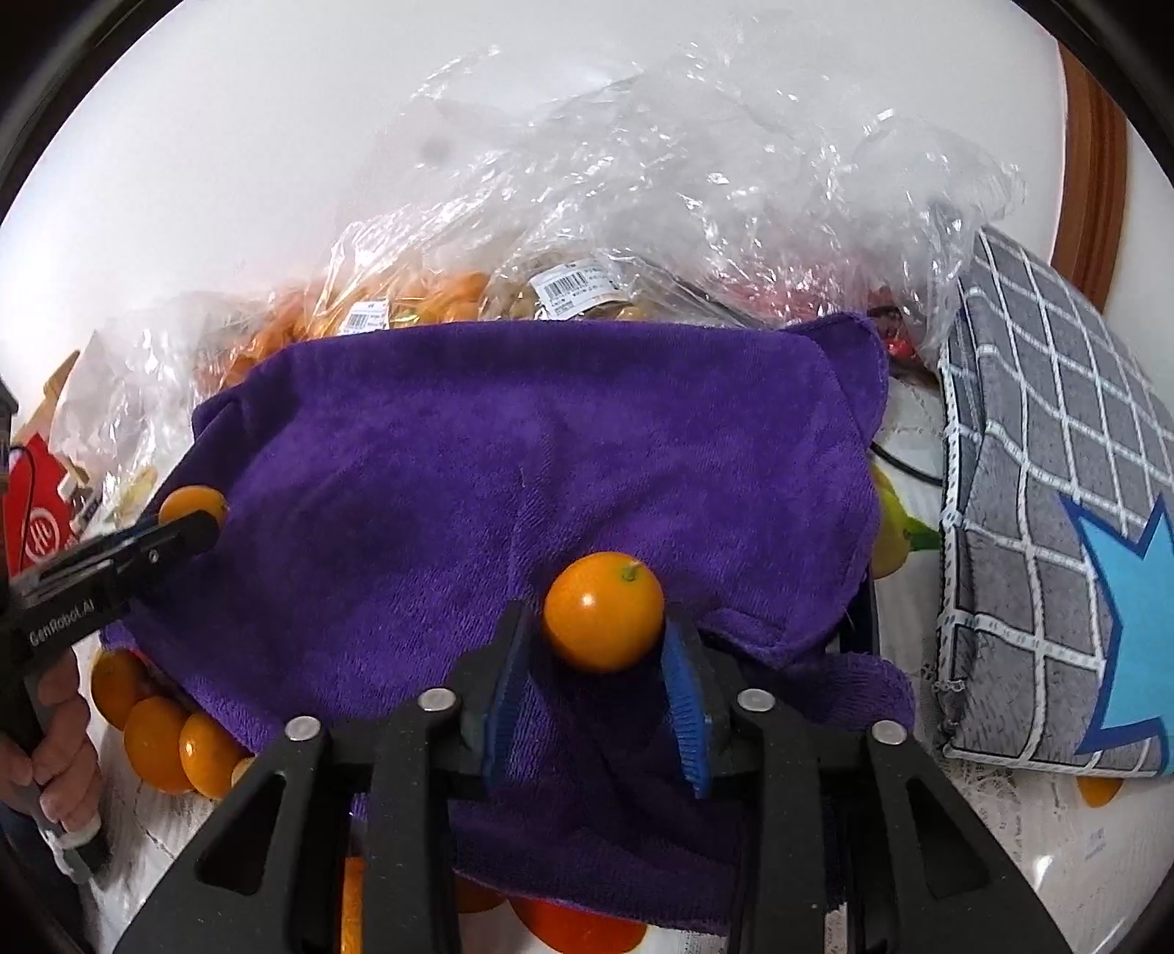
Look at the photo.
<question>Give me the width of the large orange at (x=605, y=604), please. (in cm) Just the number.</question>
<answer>3.1</answer>
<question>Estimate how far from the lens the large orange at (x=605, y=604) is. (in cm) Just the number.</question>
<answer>10.5</answer>
